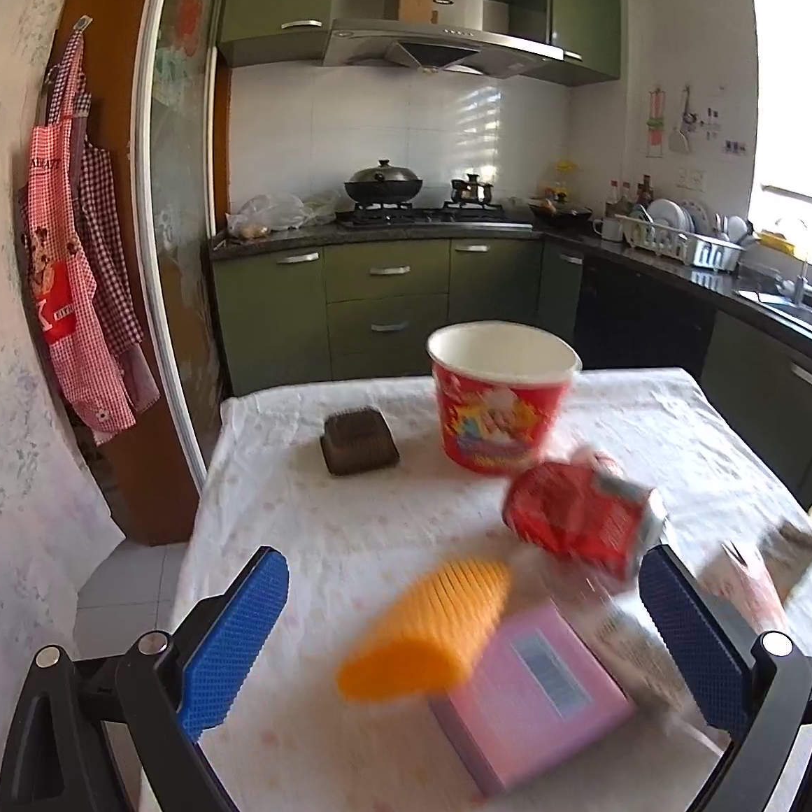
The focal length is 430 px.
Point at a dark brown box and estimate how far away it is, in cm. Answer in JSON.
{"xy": [359, 440], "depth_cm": 39.0}
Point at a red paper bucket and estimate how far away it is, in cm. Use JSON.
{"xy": [502, 406], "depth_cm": 34.9}
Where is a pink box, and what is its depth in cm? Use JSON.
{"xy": [531, 687], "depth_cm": 17.9}
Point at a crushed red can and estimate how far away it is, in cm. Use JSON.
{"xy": [579, 517], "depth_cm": 27.6}
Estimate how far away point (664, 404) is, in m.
0.518
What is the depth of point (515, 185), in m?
1.878
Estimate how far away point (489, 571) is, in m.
0.255
